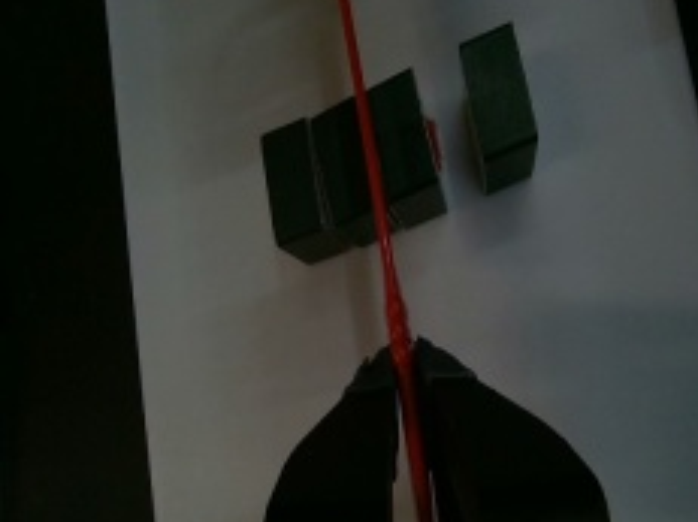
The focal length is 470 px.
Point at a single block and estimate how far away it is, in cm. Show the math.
Location: (500, 107)
Endpoints: (467, 115), (529, 101)
Size in the image = sqrt((529 - 467)^2 + (115 - 101)^2) = 64 px
Physical size ≈ 2.3 cm
Depth = focal length * physical size / size in the image = 470 * 2.3 / 64 = 16.9 cm
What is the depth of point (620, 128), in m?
0.208
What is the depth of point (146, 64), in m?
0.262
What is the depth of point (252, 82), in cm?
24.7
